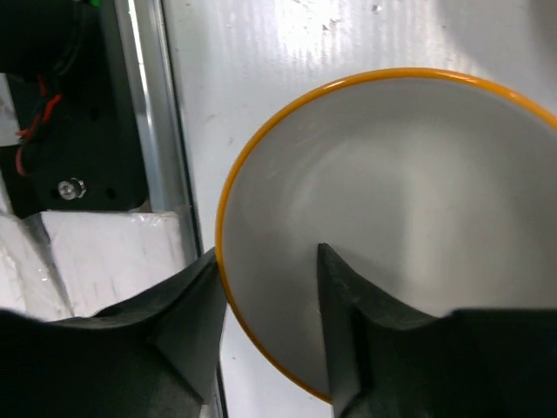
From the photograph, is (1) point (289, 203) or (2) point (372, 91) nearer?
(2) point (372, 91)

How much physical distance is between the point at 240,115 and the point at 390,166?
0.230ft

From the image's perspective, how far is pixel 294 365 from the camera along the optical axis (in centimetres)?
13.1

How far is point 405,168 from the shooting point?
137mm

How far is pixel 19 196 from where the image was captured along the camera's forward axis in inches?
8.31

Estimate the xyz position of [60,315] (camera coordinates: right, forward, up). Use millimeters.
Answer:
(-153, 230, -74)

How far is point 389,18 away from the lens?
127mm

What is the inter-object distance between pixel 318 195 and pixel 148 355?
0.329 ft

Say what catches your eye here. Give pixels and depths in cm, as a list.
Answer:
- arm-base rail [151,131]: 17.0 cm
- orange-yellow bowl [409,209]: 14.4 cm

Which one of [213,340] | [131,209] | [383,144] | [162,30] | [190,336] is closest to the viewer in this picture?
[190,336]

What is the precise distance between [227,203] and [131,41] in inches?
3.95

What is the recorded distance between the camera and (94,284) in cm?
20.7

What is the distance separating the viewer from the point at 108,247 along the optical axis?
19.4 centimetres

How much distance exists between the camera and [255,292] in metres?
0.136

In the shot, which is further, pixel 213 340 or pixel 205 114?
pixel 205 114

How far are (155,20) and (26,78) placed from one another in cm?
7.0

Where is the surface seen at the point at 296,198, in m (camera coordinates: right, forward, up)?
(0.005, 0.146, 0.004)

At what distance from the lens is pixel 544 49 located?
0.383 ft
